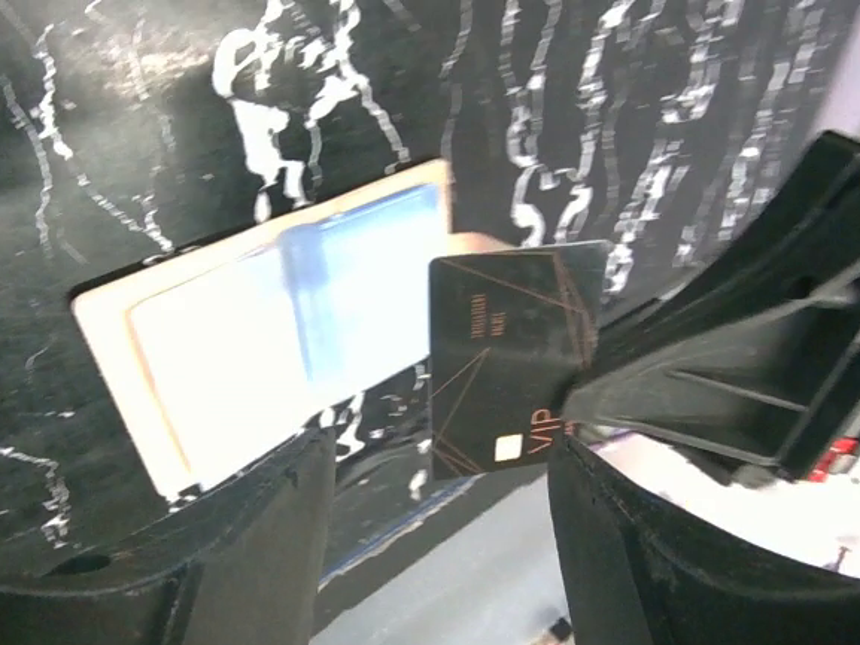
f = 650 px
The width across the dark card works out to 0.05 meters.
